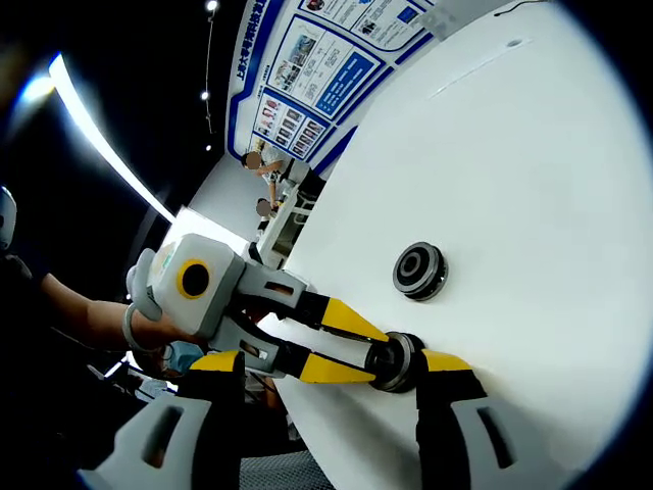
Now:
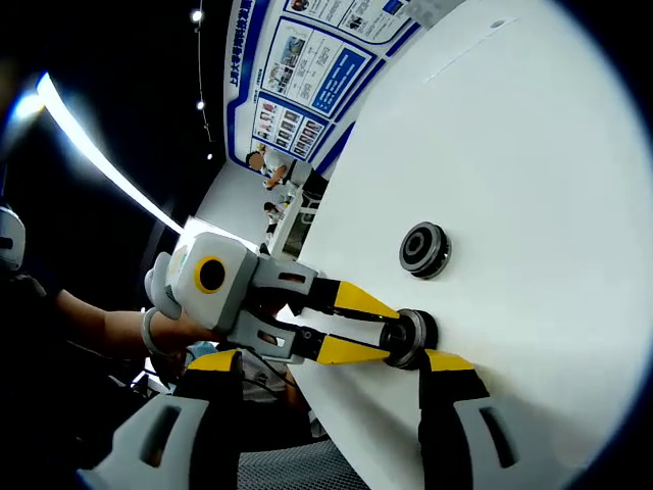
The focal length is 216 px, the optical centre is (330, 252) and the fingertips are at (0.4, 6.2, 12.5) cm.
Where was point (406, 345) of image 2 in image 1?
[394, 370]
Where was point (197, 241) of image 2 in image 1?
[182, 242]
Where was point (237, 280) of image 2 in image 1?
[221, 286]
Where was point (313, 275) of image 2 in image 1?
[302, 287]
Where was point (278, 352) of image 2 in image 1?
[259, 365]
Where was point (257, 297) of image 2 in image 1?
[242, 304]
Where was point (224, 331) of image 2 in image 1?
[206, 337]
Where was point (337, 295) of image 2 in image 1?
[325, 312]
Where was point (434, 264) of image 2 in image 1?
[429, 287]
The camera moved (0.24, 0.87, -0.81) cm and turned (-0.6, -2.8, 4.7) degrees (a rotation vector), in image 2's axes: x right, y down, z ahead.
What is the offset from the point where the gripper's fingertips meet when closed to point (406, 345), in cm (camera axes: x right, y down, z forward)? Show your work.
Same point in image 1: (394, 370)
Lens distortion: too large to triangulate
Depth ≈ 12.3 cm
Right of the camera ≈ 4.8 cm
Down from the camera ≈ 5.9 cm
From the fingertips = (right, down, depth) - fingertips = (4.8, 5.9, 12.3) - (0.4, 6.2, 12.5) = (4.4, -0.3, -0.2) cm
Is that point where the fingertips would close? maybe
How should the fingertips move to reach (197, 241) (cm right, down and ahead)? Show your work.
Same point in image 1: (182, 242)
Lens distortion: too large to triangulate
Depth ≈ 13.5 cm
Right of the camera ≈ -9.6 cm
Down from the camera ≈ -0.8 cm
From the fingertips = (right, down, depth) - fingertips = (-9.6, -0.8, 13.5) - (0.4, 6.2, 12.5) = (-10.0, -7.0, 1.0) cm
Is that point where the fingertips would close? no
